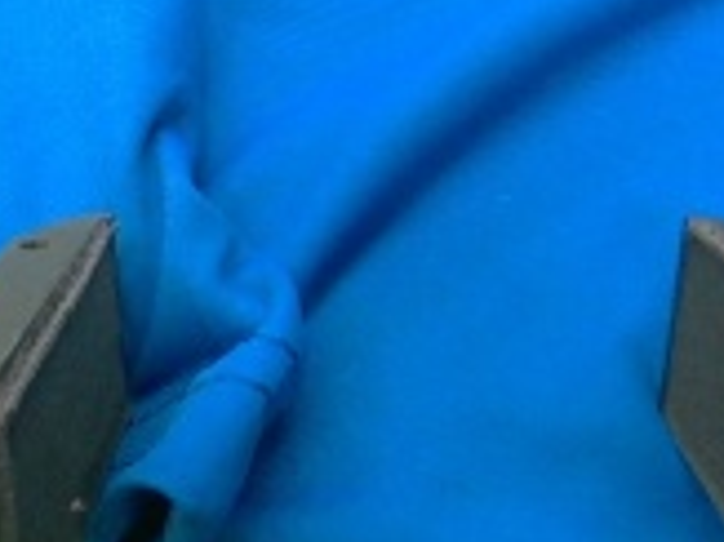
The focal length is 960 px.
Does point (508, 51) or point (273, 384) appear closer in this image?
point (273, 384)

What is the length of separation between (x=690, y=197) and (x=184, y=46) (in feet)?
0.215

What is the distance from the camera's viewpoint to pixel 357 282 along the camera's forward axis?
11.6 cm

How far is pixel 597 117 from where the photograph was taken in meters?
0.127

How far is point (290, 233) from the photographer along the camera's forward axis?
0.109 m

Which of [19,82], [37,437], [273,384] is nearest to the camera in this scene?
[37,437]

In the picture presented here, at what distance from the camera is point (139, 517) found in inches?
3.47

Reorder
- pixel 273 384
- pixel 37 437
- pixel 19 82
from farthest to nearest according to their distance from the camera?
pixel 19 82 → pixel 273 384 → pixel 37 437

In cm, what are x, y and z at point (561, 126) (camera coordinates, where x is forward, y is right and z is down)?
(12.6, 2.6, -1.9)

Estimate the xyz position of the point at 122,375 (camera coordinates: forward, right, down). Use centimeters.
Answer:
(9.2, -2.3, 1.0)

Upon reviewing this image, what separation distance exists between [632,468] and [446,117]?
49mm

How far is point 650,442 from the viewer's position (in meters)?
0.097

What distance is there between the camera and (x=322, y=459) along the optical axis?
0.322 feet

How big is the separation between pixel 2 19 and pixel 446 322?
6.6 centimetres

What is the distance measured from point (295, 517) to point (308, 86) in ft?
0.191

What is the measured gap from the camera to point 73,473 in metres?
0.078

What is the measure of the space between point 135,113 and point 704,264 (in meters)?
0.061

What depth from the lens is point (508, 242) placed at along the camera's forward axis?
0.388 feet

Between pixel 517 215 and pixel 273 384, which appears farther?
pixel 517 215

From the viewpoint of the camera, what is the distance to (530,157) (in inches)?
4.85

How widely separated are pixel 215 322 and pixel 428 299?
0.097ft

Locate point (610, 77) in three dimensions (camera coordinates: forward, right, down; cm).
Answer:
(12.9, 3.3, -2.6)

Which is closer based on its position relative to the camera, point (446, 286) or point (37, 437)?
point (37, 437)
